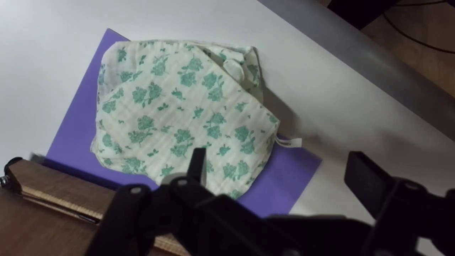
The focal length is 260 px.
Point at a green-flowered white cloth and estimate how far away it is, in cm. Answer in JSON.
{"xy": [171, 106], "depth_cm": 24.1}
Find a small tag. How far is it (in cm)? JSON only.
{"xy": [293, 143], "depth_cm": 23.8}
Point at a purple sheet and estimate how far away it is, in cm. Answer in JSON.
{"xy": [72, 124], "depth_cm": 28.7}
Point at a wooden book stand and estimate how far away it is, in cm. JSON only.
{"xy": [42, 227], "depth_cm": 23.8}
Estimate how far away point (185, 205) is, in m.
0.10
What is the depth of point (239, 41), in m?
0.26
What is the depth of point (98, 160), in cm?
26.7
